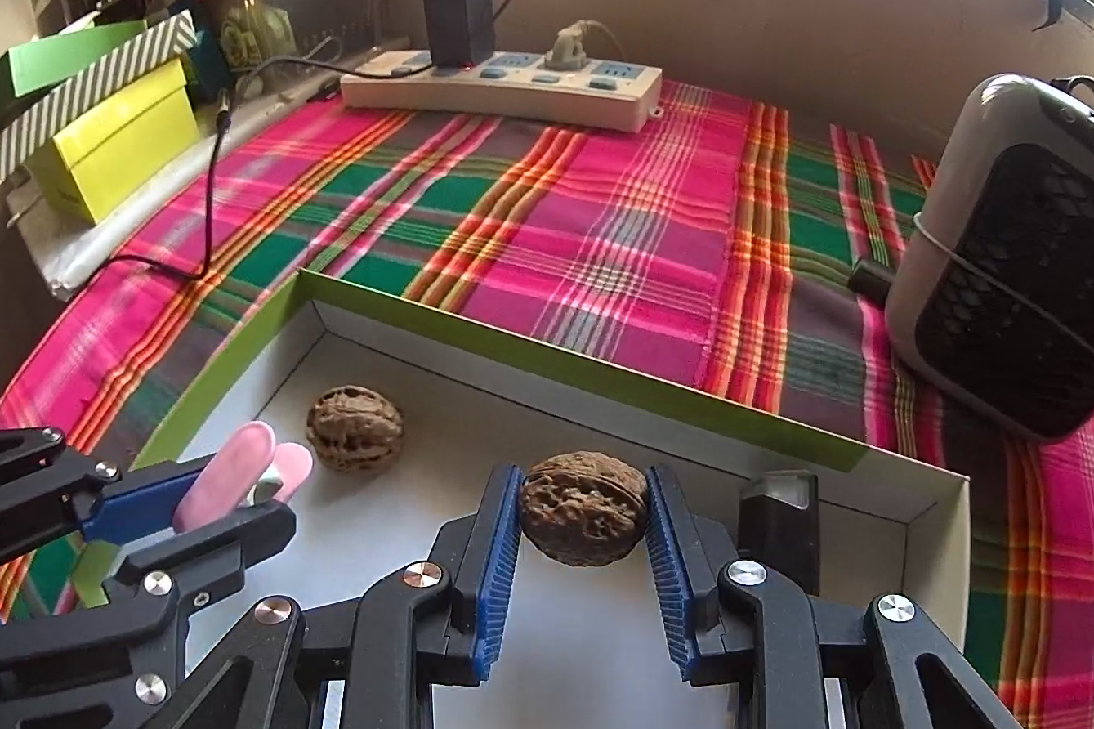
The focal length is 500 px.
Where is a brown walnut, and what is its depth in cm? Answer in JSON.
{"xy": [582, 507], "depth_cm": 10.2}
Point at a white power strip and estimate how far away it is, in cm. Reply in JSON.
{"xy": [500, 85], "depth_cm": 30.8}
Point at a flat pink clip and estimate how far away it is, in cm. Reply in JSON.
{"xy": [225, 474], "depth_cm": 10.9}
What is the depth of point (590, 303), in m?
0.20
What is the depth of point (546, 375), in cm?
15.3
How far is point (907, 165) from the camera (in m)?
0.31
